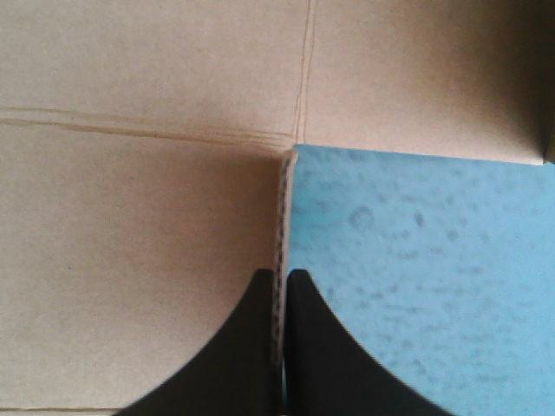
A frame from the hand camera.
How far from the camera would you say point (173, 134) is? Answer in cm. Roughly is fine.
15
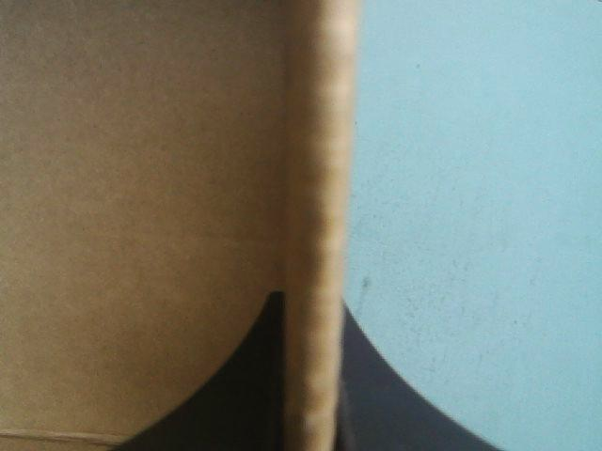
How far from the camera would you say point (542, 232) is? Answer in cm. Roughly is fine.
42
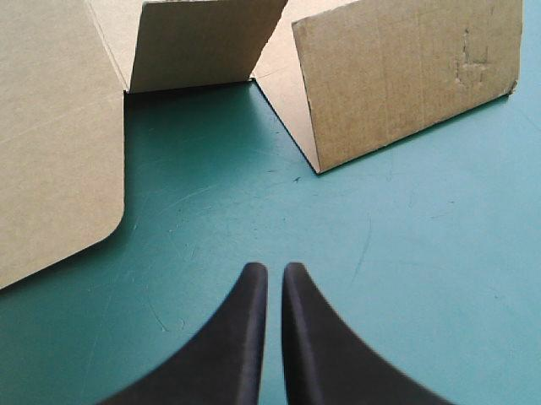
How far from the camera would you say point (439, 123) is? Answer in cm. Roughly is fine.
31
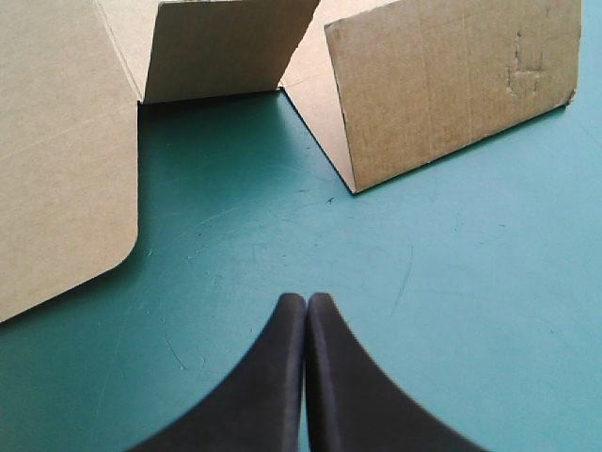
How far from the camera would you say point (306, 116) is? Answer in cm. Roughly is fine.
32
